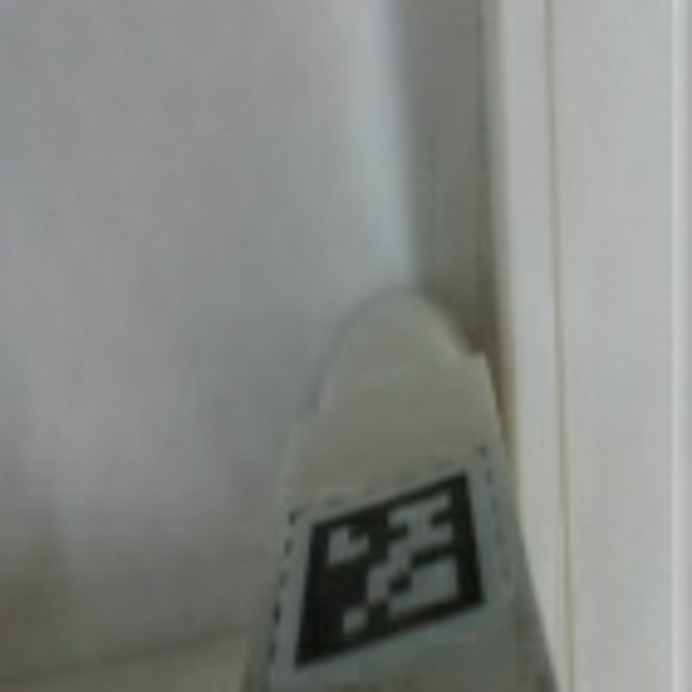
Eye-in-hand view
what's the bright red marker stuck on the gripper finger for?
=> the marker on the finger is black and white, not red, and its purpose isn't shown.
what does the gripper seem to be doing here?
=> it seems to be reaching up close to a pale surface near a vertical edge, maybe to open or push something.
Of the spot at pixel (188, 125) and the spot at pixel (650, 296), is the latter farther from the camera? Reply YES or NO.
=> NO.
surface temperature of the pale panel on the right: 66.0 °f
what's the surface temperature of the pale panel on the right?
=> 66.0 °f
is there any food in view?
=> no, none in view
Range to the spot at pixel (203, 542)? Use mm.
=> 156 mm.
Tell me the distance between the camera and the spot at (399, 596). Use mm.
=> 84 mm.
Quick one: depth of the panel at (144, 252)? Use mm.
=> 147 mm.
